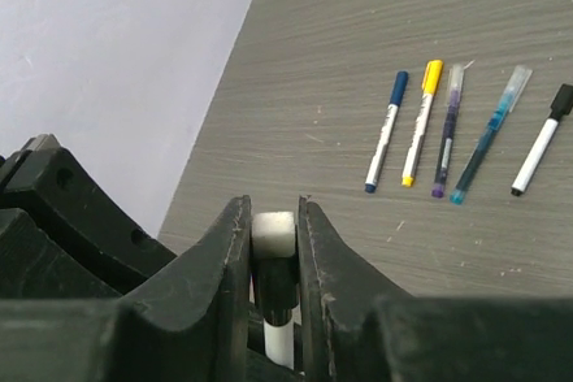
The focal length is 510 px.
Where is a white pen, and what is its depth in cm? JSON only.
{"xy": [434, 68], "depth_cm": 51.5}
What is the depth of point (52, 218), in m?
0.17
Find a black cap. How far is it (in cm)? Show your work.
Position in the image: (567, 96)
Edges: (555, 120), (572, 86)
Size in pixels = sqrt((572 - 555)**2 + (120 - 86)**2) = 38 px
True size ~ 3.1 cm
Depth = focal length * true size / size in pixels = 510 * 3.1 / 38 = 41.6 cm
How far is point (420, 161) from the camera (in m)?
0.49
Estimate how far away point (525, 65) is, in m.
0.46
